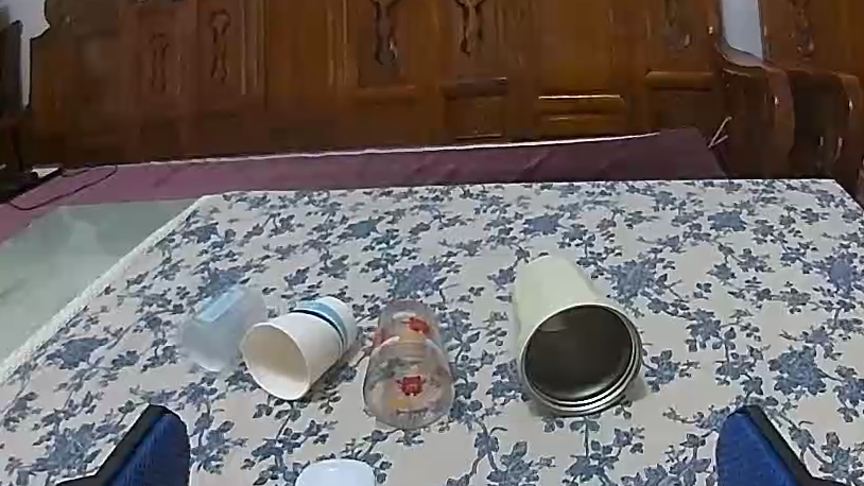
For the white paper cup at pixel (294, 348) to end up horizontally centred in the image, which way sideways does it need to move?
Answer:
Right.
Does the white paper cup exceed the width that fits between gripper fingers opened to 4 centimetres? Write 1 for yes and 0 for no.
Answer:
1
